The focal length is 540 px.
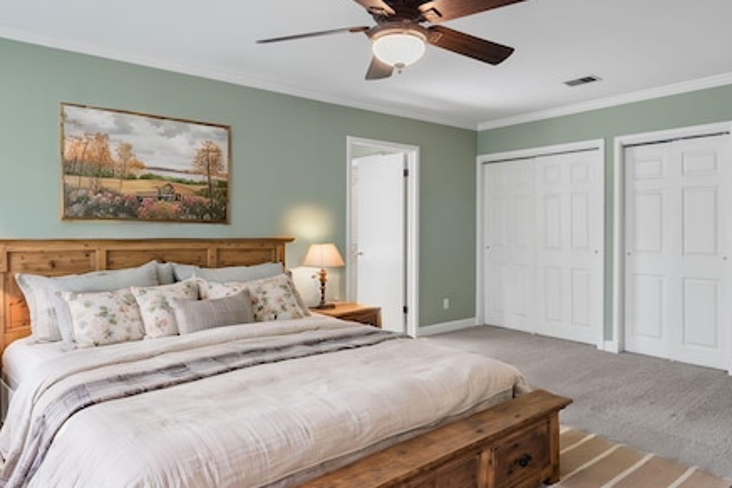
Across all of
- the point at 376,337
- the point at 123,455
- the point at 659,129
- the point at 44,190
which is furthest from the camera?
the point at 659,129

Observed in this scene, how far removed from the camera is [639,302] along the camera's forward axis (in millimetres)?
5027

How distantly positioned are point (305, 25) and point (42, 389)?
2.39 metres

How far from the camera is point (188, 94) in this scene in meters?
4.32

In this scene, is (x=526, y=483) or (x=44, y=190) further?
(x=44, y=190)

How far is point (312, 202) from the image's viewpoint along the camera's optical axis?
16.5 ft

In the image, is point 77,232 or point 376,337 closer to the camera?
point 376,337

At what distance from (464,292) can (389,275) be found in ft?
3.29

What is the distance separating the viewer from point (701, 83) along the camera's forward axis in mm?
4308

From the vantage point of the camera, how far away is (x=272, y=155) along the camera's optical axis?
4.76 metres

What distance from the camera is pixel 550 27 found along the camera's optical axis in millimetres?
3255

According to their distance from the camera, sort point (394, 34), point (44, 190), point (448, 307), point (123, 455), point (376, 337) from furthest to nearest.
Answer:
point (448, 307) → point (44, 190) → point (376, 337) → point (394, 34) → point (123, 455)

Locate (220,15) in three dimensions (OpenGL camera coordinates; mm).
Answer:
(-869, 1382, -3294)

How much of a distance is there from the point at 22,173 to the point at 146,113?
2.92 feet

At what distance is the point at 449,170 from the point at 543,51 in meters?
2.54

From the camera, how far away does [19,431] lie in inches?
98.2

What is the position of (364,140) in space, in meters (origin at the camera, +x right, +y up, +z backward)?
(0.00, 1.05, -5.38)

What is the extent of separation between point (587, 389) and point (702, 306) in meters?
1.48

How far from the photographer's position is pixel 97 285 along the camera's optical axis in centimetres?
357

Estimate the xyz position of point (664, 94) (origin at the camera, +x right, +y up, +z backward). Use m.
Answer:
(2.72, 1.36, -4.61)

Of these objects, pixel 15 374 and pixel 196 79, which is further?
pixel 196 79

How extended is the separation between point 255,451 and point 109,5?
8.86 feet

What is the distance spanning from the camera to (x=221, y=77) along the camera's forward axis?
14.6 ft
